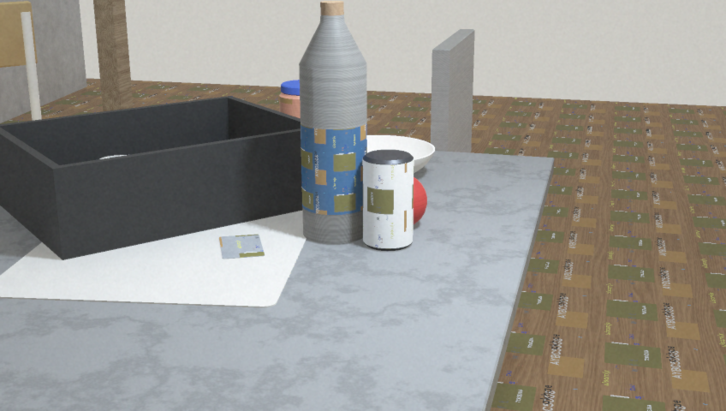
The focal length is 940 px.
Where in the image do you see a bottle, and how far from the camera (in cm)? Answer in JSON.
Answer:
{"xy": [333, 130], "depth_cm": 120.6}

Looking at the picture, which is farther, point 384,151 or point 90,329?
point 384,151

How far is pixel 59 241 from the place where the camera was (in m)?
1.193

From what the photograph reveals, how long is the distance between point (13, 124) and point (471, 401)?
0.879m

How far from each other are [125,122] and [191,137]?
0.391 feet

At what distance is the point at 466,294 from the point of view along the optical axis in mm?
1091

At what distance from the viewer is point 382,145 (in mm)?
1646

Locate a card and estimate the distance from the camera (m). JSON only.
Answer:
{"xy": [241, 247], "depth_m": 1.239}

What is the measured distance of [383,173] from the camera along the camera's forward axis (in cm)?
119.4

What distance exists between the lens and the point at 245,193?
4.356ft

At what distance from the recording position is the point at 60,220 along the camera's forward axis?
1182mm

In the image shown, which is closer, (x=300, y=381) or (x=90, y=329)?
(x=300, y=381)

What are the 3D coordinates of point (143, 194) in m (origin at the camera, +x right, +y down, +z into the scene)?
(-0.288, -0.014, 1.239)

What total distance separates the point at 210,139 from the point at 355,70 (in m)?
0.479

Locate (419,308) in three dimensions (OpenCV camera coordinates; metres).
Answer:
(0.062, 0.115, 1.052)

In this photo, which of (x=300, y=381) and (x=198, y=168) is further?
(x=198, y=168)

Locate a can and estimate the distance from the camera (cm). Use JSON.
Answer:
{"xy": [388, 199], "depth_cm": 120.4}

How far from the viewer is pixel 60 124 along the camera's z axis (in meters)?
1.445

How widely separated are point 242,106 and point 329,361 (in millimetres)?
724

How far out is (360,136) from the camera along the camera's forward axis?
1227mm
